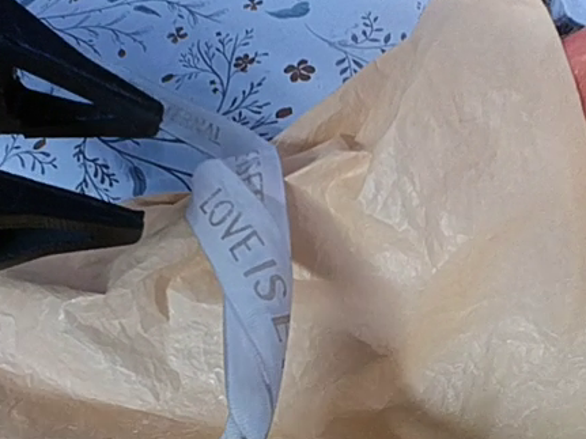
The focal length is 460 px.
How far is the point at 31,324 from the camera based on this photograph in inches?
5.68

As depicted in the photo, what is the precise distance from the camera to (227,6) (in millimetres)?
286

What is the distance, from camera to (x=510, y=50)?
0.135 metres

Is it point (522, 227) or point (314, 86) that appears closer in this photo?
point (522, 227)

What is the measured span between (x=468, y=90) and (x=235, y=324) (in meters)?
0.102

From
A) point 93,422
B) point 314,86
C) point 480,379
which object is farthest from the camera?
point 314,86

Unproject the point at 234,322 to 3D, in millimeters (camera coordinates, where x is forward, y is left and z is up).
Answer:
(106, 14, -24)

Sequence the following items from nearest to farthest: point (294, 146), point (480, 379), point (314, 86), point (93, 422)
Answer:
1. point (480, 379)
2. point (93, 422)
3. point (294, 146)
4. point (314, 86)

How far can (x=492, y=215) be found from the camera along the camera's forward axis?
127mm

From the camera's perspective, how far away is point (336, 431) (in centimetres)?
12.8

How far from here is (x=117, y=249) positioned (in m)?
0.161

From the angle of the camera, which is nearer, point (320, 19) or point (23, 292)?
point (23, 292)

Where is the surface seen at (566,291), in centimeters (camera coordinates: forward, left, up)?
(10.4, -7.0, -1.8)

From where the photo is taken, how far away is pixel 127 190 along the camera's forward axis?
0.825 ft

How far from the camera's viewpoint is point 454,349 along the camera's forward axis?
11.7 centimetres

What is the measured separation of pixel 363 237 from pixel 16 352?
0.429 ft

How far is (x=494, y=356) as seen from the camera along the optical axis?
109 millimetres

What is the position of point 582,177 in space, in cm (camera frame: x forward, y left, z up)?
(11.3, -8.2, 1.2)

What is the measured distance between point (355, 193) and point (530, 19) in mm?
87

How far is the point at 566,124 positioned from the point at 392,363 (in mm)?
88

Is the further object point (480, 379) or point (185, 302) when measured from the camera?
point (185, 302)

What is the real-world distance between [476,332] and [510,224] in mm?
32

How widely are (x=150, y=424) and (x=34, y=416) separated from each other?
44 millimetres
